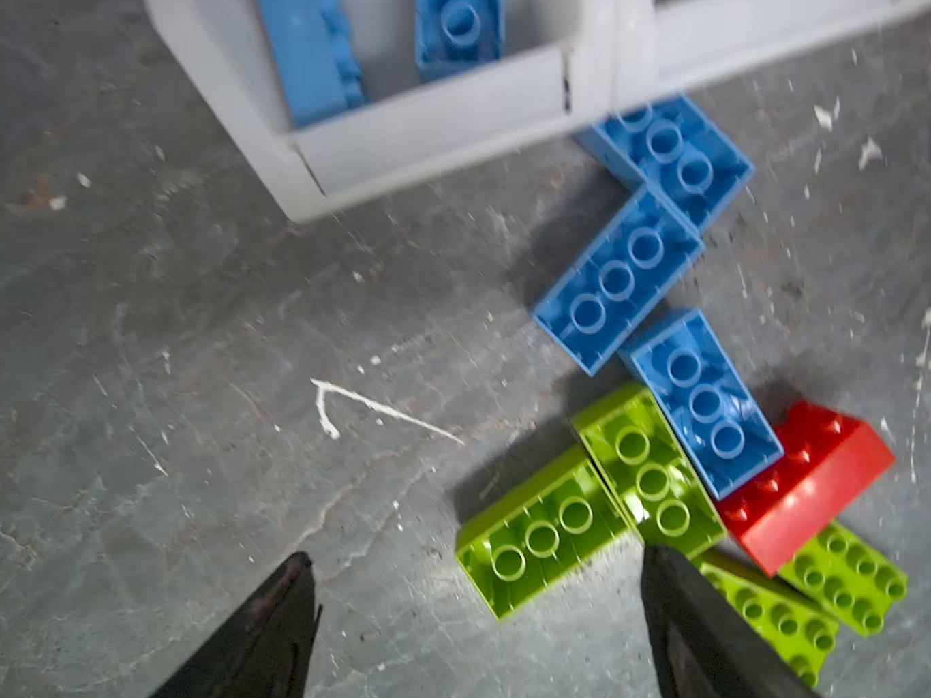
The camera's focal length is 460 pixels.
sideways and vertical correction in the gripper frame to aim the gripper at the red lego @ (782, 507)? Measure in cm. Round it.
The sideways and vertical offset from the gripper's axis to the red lego @ (782, 507) is 11 cm to the right and 5 cm down.
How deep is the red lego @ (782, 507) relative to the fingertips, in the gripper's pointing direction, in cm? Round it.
Something like 6 cm.
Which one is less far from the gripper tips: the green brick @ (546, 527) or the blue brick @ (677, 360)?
The green brick, it's closer.
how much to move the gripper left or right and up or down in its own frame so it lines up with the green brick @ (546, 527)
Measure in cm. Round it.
Move 3 cm to the right and 6 cm down.
